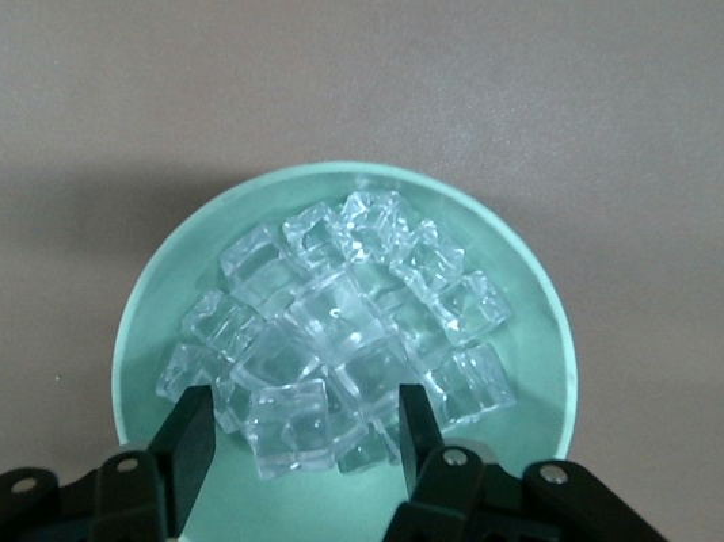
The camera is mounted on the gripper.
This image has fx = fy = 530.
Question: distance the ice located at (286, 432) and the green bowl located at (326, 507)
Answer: approx. 1.2in

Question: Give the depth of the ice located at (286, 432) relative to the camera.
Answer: approx. 6.9in

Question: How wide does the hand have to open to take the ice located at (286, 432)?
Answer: approx. 1.1in

